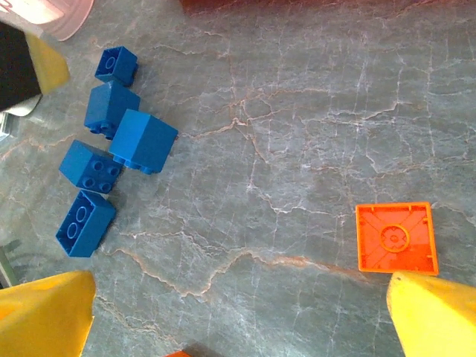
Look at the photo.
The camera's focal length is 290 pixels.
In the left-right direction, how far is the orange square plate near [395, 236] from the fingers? For the orange square plate near [395, 236]: 7.3 centimeters to the right.
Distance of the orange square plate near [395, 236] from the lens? Close to 13.7 centimeters.
